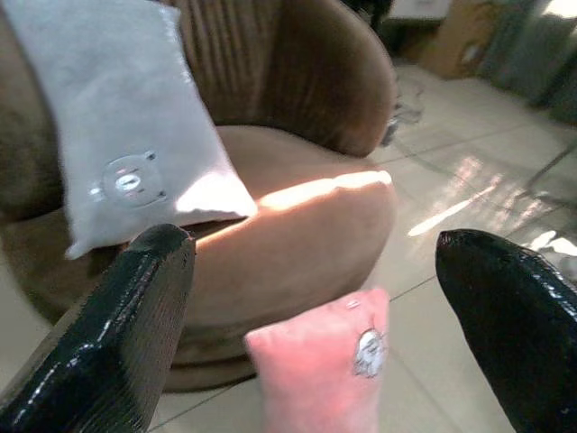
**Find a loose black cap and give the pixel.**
This photo doesn't show any loose black cap.

**Guess how far the spot at (22, 179) is from the lens. I need it in cm. Roughly is fine.**
I'd say 54 cm.

**What's the depth of the spot at (82, 217) in this frame? I need it in cm. Roughly is fine.**
47 cm.

**pink pillow visible?**
Yes.

